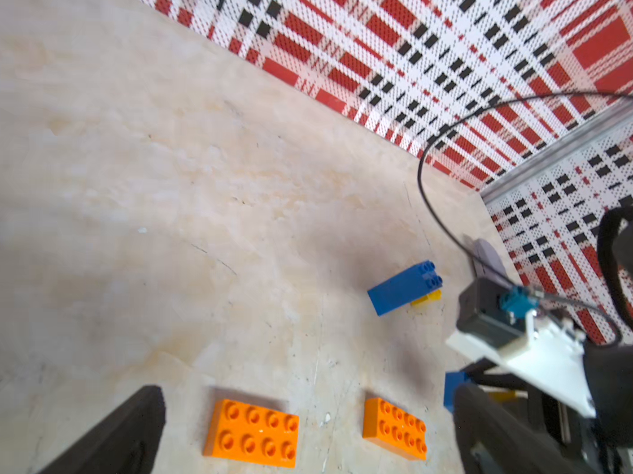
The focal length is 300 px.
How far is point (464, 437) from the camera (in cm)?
8.9
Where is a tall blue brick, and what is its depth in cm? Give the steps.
Location: (416, 282)
Opposite edges: (372, 303), (435, 272)
Size in pixels = sqrt((435 - 372)**2 + (303 - 272)**2) = 70 px
Physical size ~ 8.1 cm
Depth = focal length * physical size / size in pixels = 300 * 8.1 / 70 = 34.7 cm
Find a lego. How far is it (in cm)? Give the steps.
Location: (252, 433)
Opposite edges: (210, 426), (297, 439)
Size in pixels = sqrt((297 - 210)**2 + (439 - 426)**2) = 88 px
Physical size ~ 6.5 cm
Depth = focal length * physical size / size in pixels = 300 * 6.5 / 88 = 22.2 cm
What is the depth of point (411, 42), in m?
0.524
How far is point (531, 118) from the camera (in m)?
0.689
